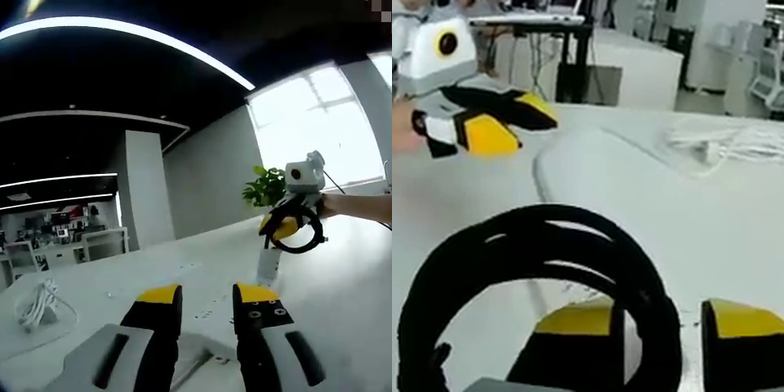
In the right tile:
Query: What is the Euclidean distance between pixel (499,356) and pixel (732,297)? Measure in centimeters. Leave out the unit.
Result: 19.2
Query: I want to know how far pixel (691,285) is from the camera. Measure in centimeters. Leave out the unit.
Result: 28.6
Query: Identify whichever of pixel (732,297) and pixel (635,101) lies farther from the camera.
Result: pixel (635,101)
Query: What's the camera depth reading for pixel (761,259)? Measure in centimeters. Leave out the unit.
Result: 31.7
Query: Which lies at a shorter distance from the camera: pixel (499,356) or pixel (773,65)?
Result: pixel (499,356)
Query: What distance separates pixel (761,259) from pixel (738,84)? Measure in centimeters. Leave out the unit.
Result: 388.4
